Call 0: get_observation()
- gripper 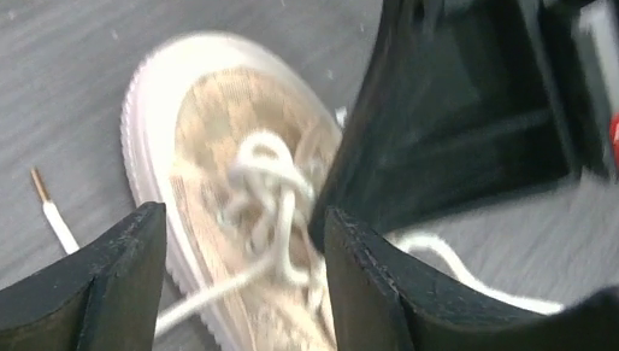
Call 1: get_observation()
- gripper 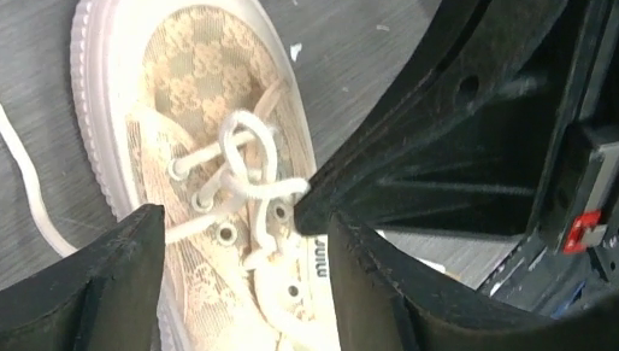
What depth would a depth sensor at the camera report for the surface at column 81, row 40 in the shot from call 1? Roughly 20 cm from the viewpoint.
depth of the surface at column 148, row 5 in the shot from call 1 Roughly 19 cm.
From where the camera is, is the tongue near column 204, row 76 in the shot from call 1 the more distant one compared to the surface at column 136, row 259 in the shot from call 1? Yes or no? yes
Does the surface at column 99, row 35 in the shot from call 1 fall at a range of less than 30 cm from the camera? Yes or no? yes
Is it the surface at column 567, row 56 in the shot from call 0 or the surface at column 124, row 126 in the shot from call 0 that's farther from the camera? The surface at column 124, row 126 in the shot from call 0 is further.
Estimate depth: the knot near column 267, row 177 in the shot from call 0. Around 20 cm.
